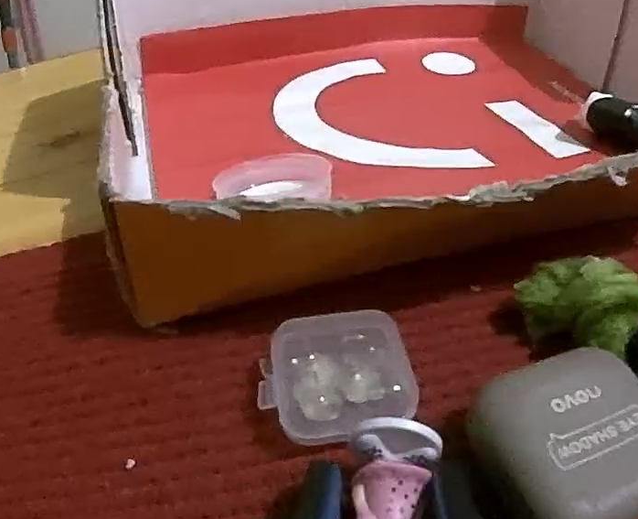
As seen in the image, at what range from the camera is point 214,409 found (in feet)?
0.463

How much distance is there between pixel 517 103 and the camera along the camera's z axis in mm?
282

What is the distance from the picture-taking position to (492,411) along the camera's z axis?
0.389 ft

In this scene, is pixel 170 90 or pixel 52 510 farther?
pixel 170 90

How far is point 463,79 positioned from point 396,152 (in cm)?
10.5

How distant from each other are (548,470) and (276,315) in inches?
3.54

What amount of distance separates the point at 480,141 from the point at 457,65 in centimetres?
9.9

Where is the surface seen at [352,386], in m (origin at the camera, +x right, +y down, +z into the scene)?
(0.008, 0.031, 0.137)

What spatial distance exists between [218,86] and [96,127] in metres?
0.069

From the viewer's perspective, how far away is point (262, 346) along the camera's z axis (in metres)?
0.157

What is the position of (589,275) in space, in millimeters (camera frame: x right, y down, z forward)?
(74, 3, 142)

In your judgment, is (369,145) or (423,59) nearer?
(369,145)

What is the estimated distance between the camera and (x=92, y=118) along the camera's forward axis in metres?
0.290

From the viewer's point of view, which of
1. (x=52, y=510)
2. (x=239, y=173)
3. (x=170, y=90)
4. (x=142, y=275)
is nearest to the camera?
(x=52, y=510)

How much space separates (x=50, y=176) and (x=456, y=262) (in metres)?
0.188

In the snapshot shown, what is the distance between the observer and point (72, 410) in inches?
5.55

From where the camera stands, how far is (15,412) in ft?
0.461

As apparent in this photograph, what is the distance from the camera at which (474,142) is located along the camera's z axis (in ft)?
0.796

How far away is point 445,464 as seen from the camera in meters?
0.109

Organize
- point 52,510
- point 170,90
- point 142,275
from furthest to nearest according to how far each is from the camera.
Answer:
point 170,90 > point 142,275 > point 52,510

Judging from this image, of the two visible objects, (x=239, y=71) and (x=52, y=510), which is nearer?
(x=52, y=510)

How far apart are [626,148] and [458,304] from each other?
0.439ft

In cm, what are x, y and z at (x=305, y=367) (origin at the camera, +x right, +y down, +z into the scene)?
(-0.4, 2.7, 14.1)
